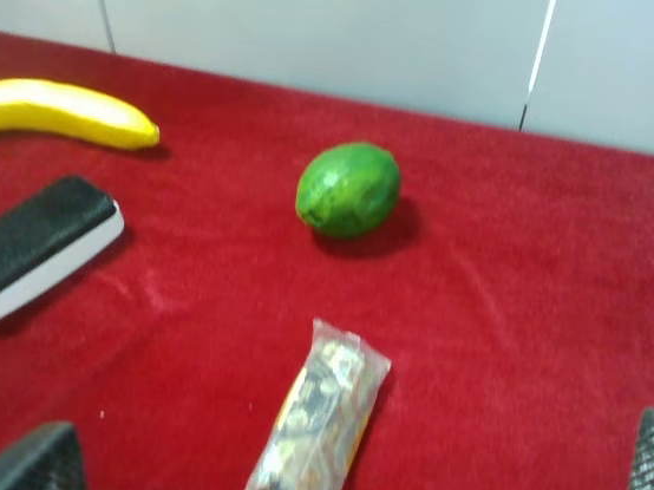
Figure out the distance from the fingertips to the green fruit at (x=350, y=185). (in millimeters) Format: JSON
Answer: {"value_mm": 404}
